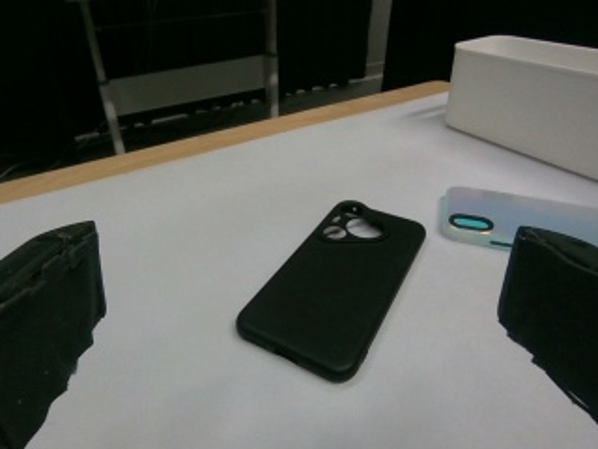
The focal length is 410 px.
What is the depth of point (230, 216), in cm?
35.3
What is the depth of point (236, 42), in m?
2.114
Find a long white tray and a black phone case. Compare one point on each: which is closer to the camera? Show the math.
Long white tray: pixel (557, 103), depth ~ 38.3 cm
Black phone case: pixel (331, 287), depth ~ 26.3 cm
Depths: 26.3 < 38.3
Closer: black phone case
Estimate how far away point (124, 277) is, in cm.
29.1
